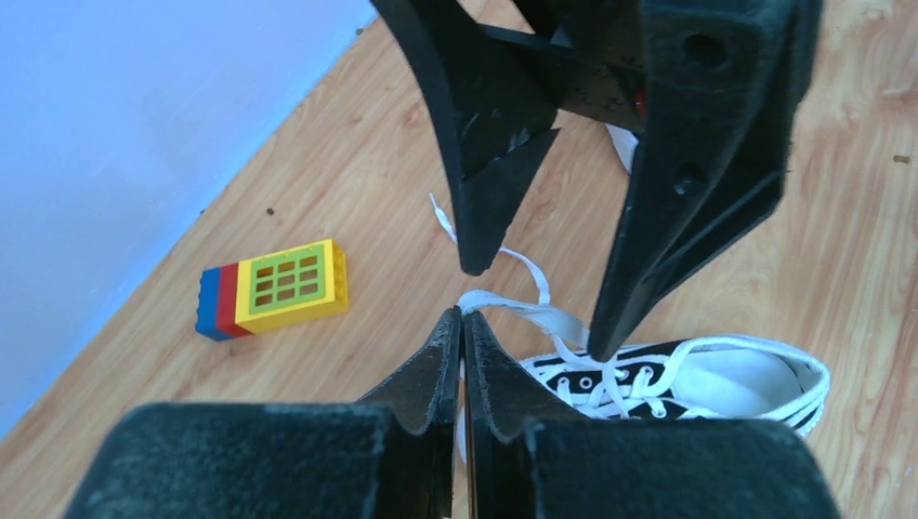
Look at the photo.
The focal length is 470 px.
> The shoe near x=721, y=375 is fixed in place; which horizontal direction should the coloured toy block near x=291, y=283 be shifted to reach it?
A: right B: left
A
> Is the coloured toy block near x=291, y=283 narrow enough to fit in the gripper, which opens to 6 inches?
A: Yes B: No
A
